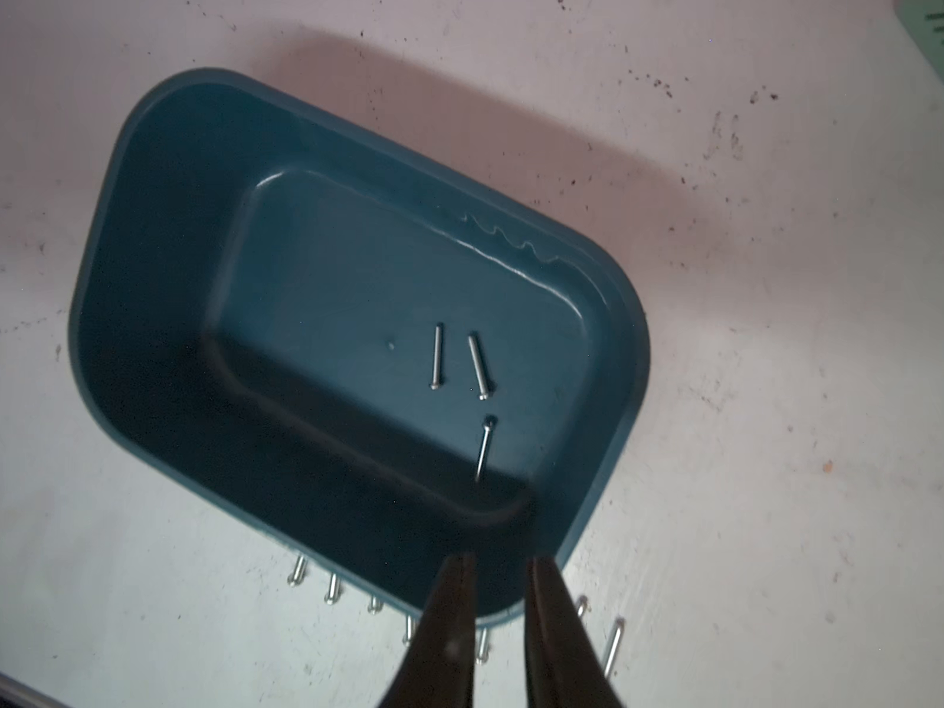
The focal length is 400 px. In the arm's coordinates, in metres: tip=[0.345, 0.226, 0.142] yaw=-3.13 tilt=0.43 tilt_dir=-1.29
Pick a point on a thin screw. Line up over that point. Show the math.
Thin screw: pixel (473, 337)
Spot straight below the gripper: (542, 439)
Error right in the image ~ -0.039 m
Error up in the image ~ 0.052 m
Image right, in the arm's axes = (cos(yaw), sin(yaw)) = (cos(-3.13), sin(-3.13)) = (-1.000, -0.012)
Image up, in the arm's axes = (-sin(yaw), cos(yaw)) = (0.012, -1.000)
Move = error right * image right + error up * image up = -0.039 * (-1.000, -0.012) + 0.052 * (0.012, -1.000) = (0.040, -0.052) m
New position = tip + move = (0.345, 0.226) + (0.040, -0.052) = (0.385, 0.174) m
Length of the move = sqrt(0.040**2 + (-0.052)**2) = 0.066 m
Lined up already (within 0.02 m)? 0.066 >= 0.02, so no
